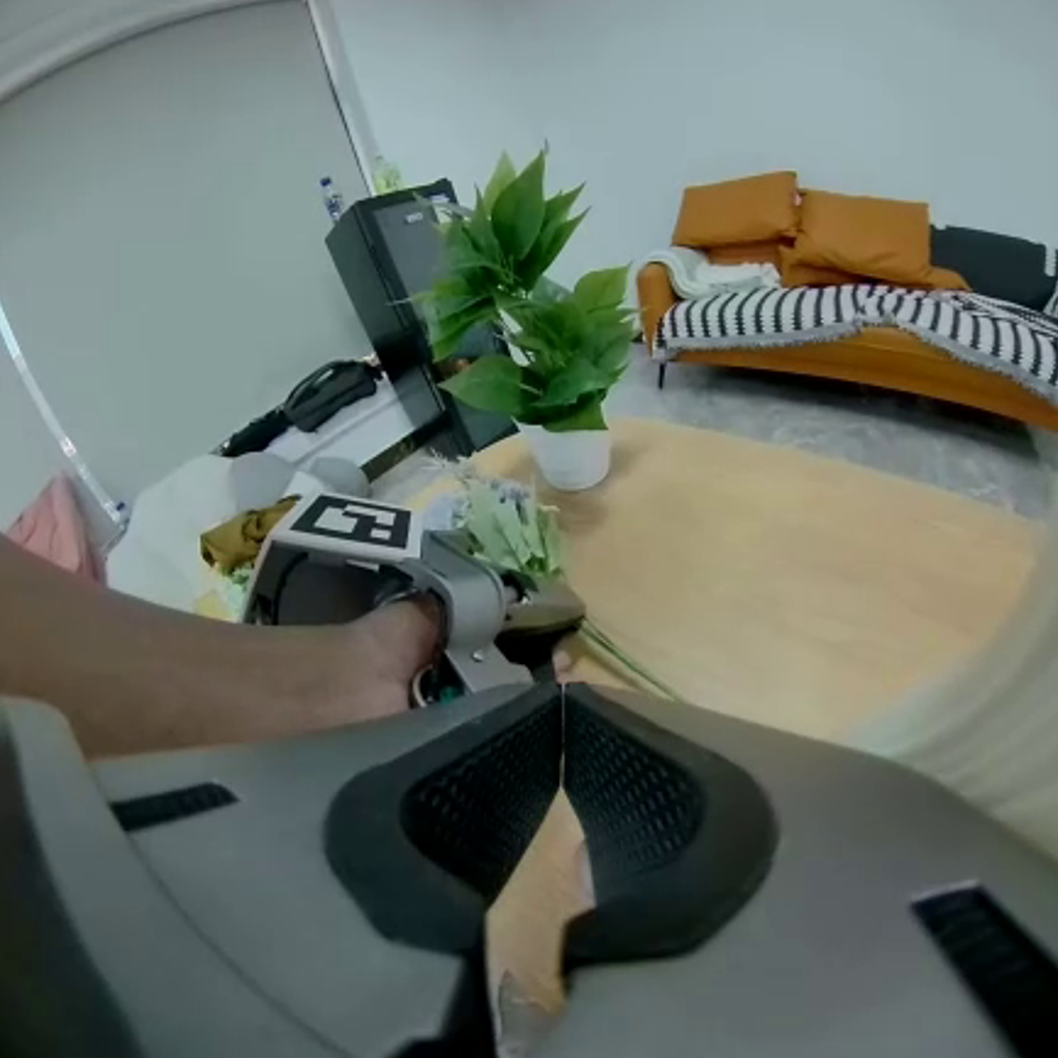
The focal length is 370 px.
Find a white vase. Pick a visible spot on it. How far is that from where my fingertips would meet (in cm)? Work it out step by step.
Where the fingertips would meet: pixel (542, 675), depth ≈ 10.7 cm
White vase: pixel (572, 458), depth ≈ 39.8 cm
Forward = object depth - fingertip depth = 39.8 - 10.7 = 29.1 cm
Right of the fingertips ≈ 1.6 cm
Down from the fingertips ≈ -10.0 cm
Straight-line distance = √(forward² + right² + down²) = √(29.1² + 1.6² + (-10.0)²) = 30.8 cm
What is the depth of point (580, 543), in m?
0.360
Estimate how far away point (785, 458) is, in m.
0.372
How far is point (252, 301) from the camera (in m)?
1.234
